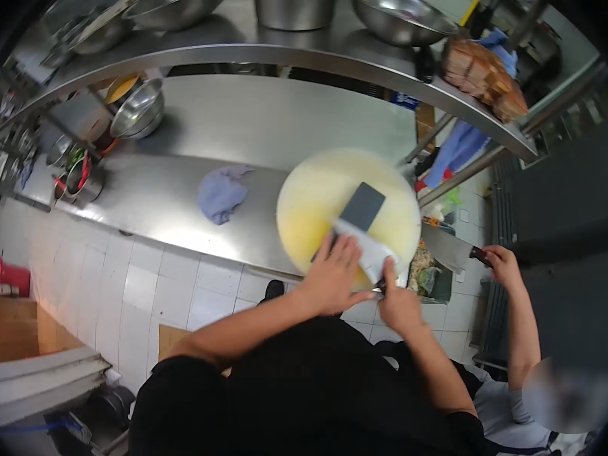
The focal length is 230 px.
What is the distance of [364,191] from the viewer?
1.737ft

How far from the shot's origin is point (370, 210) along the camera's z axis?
1.699 ft

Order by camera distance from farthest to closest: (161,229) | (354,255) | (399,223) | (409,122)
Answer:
(409,122), (161,229), (399,223), (354,255)

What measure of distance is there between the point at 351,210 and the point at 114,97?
103.7 centimetres

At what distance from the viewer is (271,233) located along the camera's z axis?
648 millimetres

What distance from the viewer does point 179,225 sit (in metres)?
0.611

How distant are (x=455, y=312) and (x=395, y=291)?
134.8 centimetres

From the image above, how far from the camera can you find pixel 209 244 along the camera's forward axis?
0.616 m

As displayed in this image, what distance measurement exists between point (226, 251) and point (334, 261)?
1.047ft

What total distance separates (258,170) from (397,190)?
0.388 m

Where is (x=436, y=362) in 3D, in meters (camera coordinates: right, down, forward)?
(0.243, 0.237, 0.320)

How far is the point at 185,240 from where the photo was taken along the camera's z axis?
608 mm

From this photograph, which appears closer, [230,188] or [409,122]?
[230,188]

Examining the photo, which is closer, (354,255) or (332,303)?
(332,303)

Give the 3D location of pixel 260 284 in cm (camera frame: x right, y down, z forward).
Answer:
(-26.4, 34.4, 139.3)

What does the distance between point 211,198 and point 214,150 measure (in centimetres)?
21.3

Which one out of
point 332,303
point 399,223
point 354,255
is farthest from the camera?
point 399,223

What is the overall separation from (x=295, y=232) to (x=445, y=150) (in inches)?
17.73

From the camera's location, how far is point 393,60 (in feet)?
0.827

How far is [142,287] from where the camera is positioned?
4.136ft

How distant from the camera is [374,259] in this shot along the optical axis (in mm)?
488

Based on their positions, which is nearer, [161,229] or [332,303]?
[332,303]

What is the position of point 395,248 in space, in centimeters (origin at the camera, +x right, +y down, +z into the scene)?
(21.3, 4.5, 51.4)
